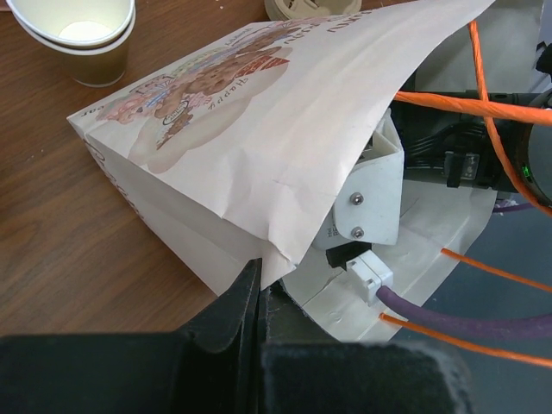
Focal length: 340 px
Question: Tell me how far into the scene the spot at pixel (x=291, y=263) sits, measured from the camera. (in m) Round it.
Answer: That's 0.11 m.

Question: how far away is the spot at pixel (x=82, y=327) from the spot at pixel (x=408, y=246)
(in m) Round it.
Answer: Approximately 0.31 m.

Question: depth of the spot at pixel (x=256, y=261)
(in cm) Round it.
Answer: That's 13 cm.

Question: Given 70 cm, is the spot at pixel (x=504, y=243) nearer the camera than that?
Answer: Yes

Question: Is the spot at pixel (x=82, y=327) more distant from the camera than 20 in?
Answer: No

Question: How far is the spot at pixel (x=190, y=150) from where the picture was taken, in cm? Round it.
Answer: I'd estimate 15 cm.

